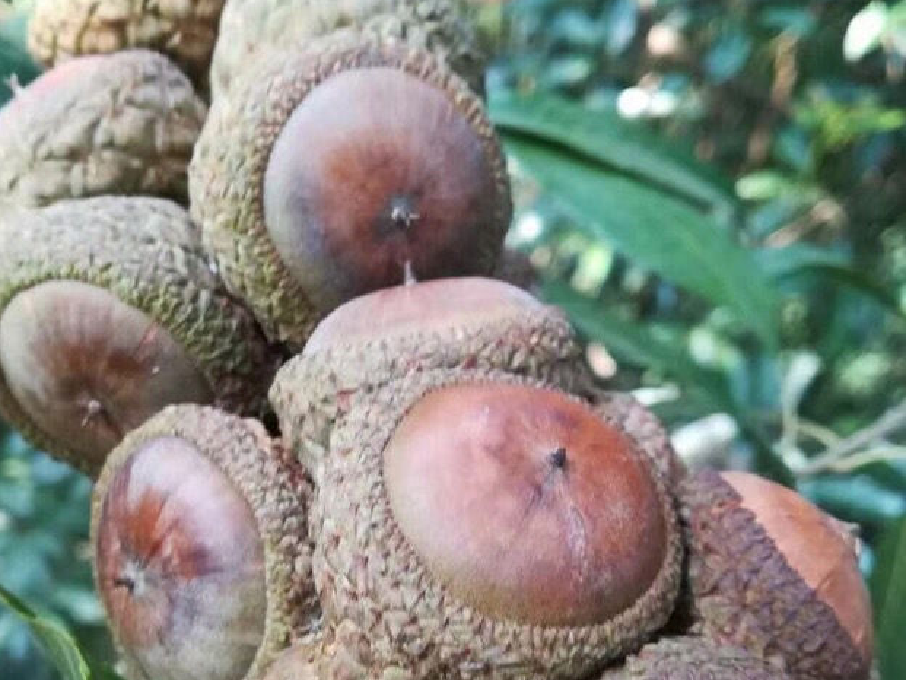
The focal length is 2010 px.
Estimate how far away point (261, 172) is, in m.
0.153
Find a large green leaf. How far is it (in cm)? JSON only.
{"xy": [658, 234], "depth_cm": 19.6}
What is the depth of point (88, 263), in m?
0.153
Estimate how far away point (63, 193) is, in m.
0.161
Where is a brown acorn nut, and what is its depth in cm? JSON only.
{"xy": [492, 537], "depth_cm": 13.4}
